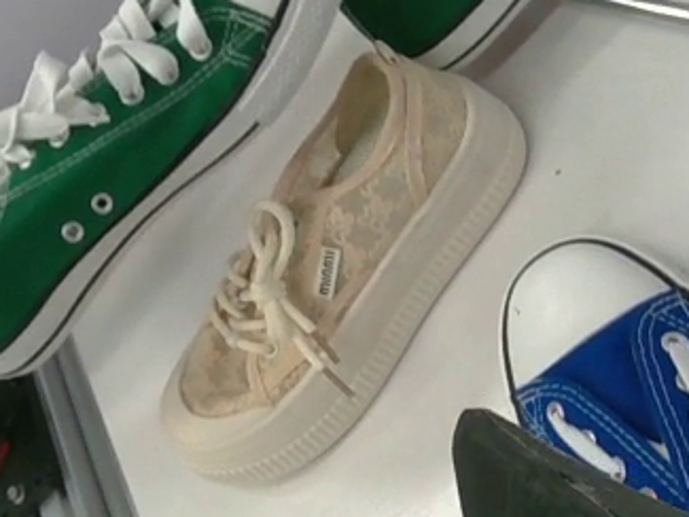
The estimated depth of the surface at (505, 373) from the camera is 356 millimeters.
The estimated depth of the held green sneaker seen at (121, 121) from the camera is 329 millimeters.
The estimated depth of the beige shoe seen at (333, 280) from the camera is 396 millimeters.
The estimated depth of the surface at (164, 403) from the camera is 449 millimeters.
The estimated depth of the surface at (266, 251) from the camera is 385 millimeters.
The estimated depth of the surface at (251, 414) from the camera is 408 millimeters.
